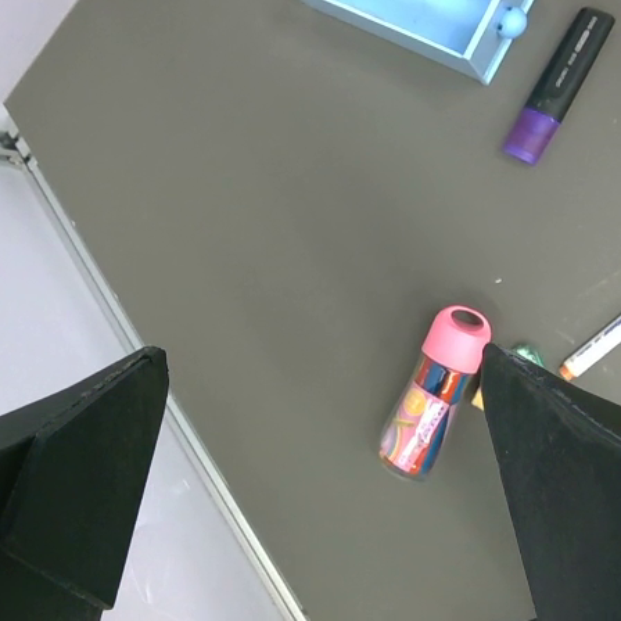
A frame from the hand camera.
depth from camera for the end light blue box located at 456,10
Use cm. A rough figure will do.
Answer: 40 centimeters
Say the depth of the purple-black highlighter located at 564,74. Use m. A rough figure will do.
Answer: 0.36 meters
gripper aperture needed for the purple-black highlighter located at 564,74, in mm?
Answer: 26 millimeters
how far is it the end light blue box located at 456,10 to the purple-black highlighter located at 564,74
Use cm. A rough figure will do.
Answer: 10 centimeters
